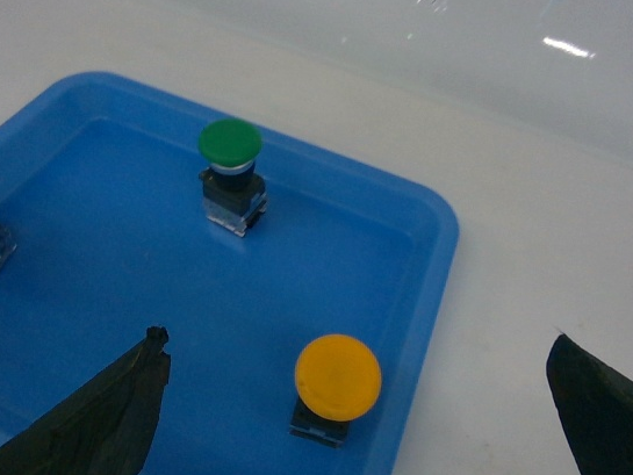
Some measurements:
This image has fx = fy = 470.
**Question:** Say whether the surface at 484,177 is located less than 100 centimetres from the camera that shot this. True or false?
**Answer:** true

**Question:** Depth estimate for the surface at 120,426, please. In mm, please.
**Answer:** approx. 79 millimetres

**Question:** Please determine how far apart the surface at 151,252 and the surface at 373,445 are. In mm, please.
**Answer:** approx. 189 millimetres

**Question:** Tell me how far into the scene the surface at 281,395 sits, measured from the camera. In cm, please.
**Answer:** approx. 26.8 centimetres

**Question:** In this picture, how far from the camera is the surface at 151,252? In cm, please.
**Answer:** approx. 31.7 centimetres

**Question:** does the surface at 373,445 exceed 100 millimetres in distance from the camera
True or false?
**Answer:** true

